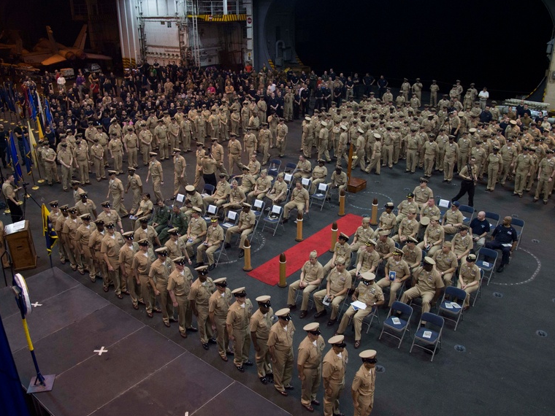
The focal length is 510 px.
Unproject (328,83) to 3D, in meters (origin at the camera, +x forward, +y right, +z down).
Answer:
(25.82, 2.61, -6.31)

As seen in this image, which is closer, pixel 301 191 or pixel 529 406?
pixel 529 406

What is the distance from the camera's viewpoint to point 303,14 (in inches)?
1336

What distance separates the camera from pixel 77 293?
9.84 meters

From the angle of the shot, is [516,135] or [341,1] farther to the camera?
[341,1]

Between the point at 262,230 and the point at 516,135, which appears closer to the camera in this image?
the point at 262,230

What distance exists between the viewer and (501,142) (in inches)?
650

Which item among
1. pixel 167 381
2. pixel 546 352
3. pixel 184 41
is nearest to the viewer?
pixel 167 381

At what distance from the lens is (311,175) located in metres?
16.3

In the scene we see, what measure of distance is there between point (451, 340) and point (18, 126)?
52.3 ft

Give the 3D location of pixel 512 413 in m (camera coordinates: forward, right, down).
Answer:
(7.55, 3.51, 3.07)

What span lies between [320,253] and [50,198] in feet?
29.2

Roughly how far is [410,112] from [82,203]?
1278 centimetres

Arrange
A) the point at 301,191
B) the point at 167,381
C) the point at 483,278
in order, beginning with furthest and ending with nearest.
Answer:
1. the point at 301,191
2. the point at 483,278
3. the point at 167,381

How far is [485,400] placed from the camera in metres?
7.81

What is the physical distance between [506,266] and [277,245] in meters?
5.42

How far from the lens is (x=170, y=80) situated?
2876cm

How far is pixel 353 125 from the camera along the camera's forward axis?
62.0ft

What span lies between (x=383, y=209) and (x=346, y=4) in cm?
2153

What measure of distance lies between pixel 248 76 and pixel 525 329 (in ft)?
70.7

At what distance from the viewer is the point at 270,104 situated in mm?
23219

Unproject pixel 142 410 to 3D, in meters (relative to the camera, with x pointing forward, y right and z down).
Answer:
(7.00, -1.87, 2.81)

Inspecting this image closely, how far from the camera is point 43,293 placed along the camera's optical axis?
9.87 m
